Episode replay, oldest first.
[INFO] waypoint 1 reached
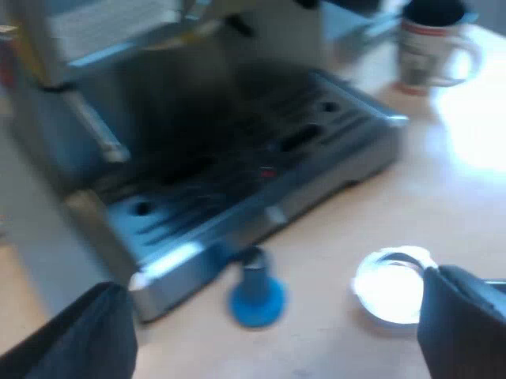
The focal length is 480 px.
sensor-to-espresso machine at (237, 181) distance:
0.435 m.
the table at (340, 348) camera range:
0.385 m.
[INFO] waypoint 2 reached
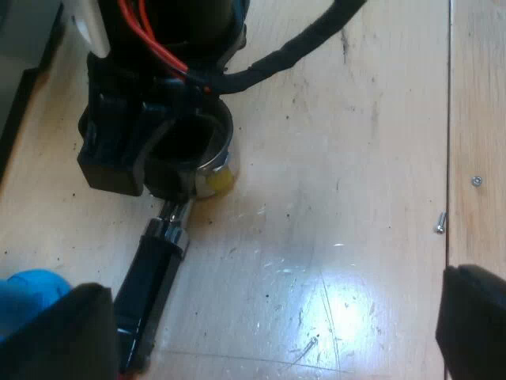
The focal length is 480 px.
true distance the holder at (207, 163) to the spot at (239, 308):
0.086 m.
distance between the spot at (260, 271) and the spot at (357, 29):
0.185 m.
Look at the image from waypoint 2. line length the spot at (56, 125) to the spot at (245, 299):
0.177 m.
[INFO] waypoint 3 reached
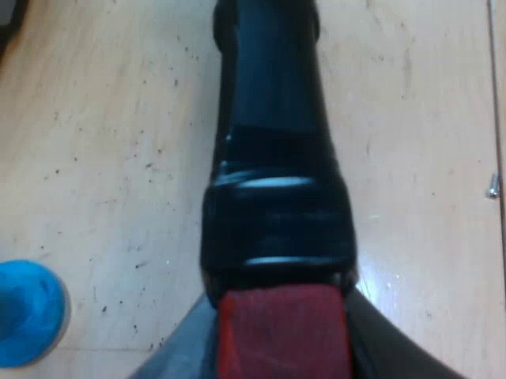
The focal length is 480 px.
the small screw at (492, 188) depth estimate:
0.243 m.
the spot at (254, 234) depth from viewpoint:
0.086 m.
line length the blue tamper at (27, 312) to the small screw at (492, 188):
0.230 m.
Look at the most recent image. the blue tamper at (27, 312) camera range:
0.219 m.
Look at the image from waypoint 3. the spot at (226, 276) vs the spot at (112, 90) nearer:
The spot at (226, 276).
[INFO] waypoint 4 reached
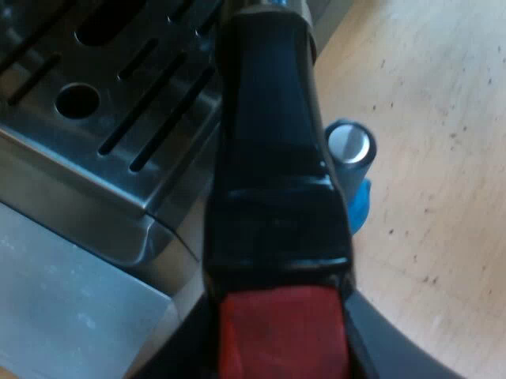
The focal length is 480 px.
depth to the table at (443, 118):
0.297 m.
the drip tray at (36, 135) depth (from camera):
0.204 m.
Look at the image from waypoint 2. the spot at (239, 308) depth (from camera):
0.277 m.
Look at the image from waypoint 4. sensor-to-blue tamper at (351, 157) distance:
0.198 m.
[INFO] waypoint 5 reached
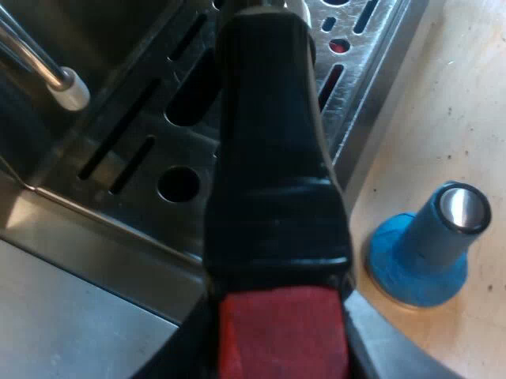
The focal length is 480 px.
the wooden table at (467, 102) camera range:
0.312 m.
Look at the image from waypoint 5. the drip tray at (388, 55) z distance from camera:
0.252 m.
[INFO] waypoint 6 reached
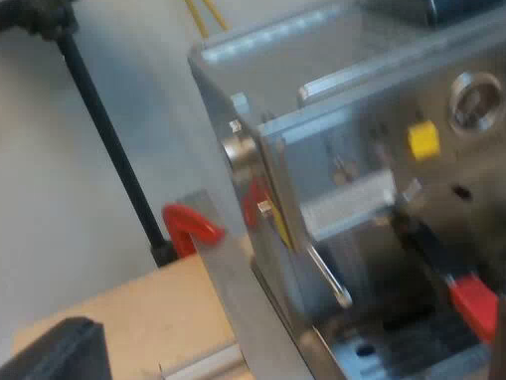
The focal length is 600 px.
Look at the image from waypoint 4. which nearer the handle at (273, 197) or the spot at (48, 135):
The handle at (273, 197).
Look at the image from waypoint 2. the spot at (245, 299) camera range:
0.279 m.
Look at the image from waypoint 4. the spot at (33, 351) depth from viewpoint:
0.179 m.
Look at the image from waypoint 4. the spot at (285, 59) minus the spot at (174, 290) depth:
-0.123 m.
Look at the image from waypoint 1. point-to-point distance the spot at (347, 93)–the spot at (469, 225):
0.184 m.
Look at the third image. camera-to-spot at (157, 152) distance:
0.263 m.
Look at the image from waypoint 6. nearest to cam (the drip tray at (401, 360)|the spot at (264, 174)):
The spot at (264, 174).
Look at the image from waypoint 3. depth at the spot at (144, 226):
0.249 m.
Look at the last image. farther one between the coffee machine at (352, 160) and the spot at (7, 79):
The spot at (7, 79).
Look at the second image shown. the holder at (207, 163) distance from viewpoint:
0.258 m.
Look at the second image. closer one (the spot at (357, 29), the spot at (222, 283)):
The spot at (222, 283).
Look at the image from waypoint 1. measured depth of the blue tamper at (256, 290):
0.377 m.
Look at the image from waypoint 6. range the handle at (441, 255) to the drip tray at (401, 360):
0.151 m.
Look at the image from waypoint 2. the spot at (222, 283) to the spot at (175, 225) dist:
0.044 m.
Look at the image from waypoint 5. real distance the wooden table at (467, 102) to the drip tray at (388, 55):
0.091 m.
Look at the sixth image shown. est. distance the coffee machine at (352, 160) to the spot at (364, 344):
0.227 m.
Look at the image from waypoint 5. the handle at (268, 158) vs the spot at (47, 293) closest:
The handle at (268, 158).
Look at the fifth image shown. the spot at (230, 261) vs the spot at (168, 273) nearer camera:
The spot at (230, 261).
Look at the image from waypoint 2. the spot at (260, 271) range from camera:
0.284 m.
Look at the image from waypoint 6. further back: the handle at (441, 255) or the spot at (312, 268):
The spot at (312, 268).
